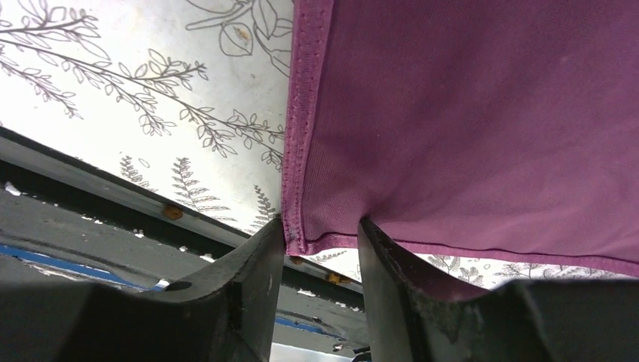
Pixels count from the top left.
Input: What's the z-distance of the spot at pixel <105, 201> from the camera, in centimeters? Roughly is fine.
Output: About 15 centimeters.
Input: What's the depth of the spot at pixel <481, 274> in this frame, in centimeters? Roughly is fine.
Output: Estimated at 20 centimeters.
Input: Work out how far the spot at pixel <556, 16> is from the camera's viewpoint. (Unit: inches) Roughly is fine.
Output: The camera is 3 inches from the spot at pixel <556, 16>.
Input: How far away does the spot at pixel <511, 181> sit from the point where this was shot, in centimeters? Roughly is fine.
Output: Roughly 12 centimeters.
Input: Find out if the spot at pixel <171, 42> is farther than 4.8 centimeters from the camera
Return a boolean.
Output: true
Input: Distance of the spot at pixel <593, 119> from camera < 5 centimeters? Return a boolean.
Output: false
